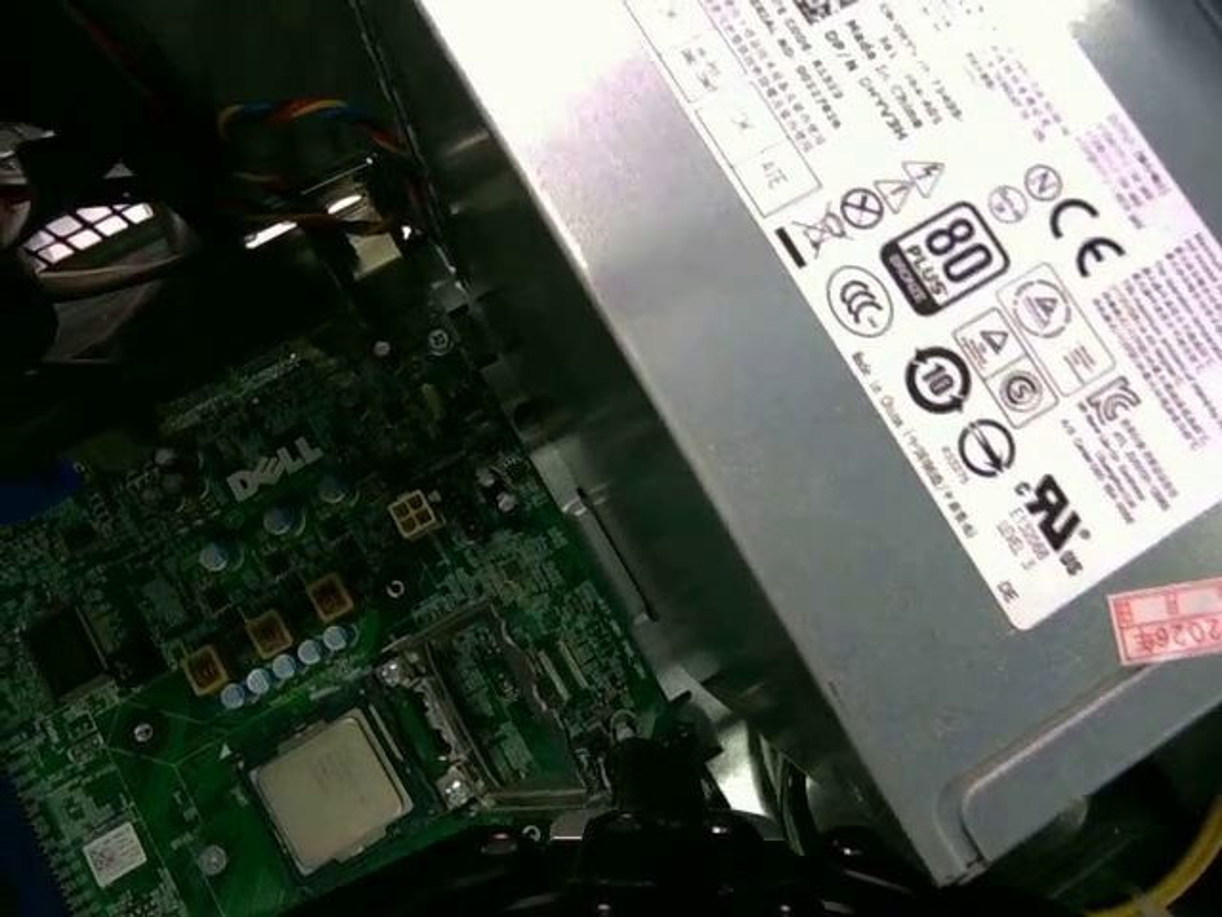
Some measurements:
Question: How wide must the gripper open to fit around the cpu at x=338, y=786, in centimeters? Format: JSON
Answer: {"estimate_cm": 3.3}

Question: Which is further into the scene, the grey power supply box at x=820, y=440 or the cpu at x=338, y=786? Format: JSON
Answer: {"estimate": "cpu"}

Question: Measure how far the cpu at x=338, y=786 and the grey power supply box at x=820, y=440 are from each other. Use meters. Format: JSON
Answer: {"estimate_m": 0.173}

